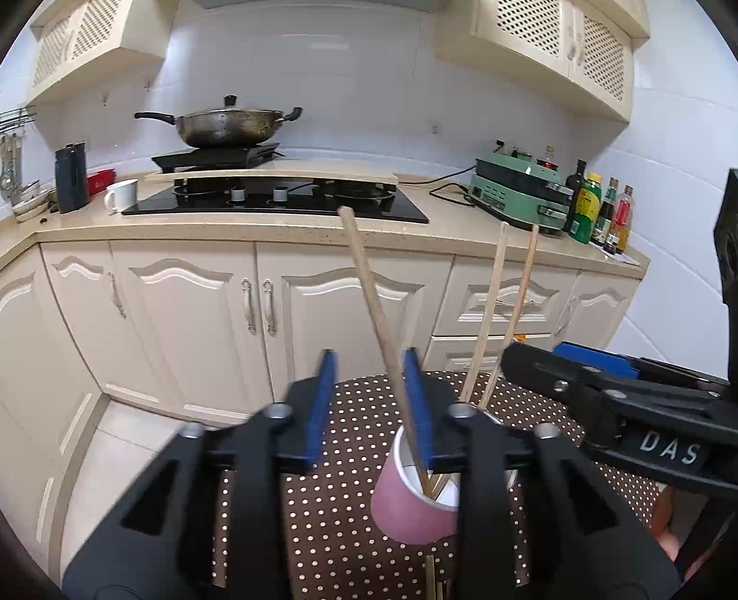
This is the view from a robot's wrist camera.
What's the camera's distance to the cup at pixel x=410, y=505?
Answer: It's 0.128 m away.
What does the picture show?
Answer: A kitchen with cream cabinets and a stove, seen past a black gripper above a polka-dot surface holding a pink container with wooden sticks.
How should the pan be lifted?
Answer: Hold it by its dark handles and keep it level so the lid doesn't slide off.
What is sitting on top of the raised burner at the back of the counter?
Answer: A metal pan with a lid
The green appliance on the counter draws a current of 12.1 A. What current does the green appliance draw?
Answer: 12.1 A
